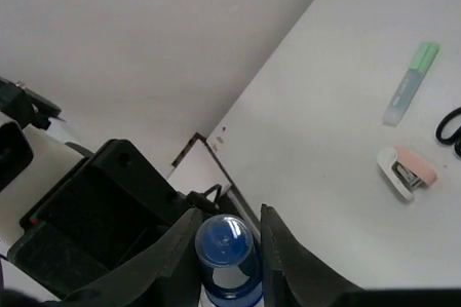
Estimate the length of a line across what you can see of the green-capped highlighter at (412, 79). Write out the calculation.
Physical size ≈ 11.7 cm
Endpoints: (389, 124), (432, 42)
Size in the image = √((432 - 389)² + (124 - 42)²) = 93 px
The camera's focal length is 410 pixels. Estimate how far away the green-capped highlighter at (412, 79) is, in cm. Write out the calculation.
Distance from the camera = focal length · physical size / size in the image = 410 · 11.7 / 93 = 51.6 cm
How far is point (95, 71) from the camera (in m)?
0.74
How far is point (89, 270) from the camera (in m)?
0.20
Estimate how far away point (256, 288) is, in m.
0.13
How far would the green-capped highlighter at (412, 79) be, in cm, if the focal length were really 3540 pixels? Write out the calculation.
Distance from the camera = focal length · physical size / size in the image = 3540 · 11.7 / 93 = 445.4 cm
